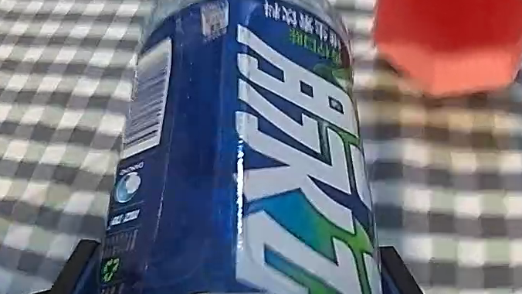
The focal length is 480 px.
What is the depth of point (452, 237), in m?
0.146
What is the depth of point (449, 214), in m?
0.151
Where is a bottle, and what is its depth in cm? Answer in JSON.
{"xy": [238, 261], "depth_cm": 8.1}
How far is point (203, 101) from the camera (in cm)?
10.3
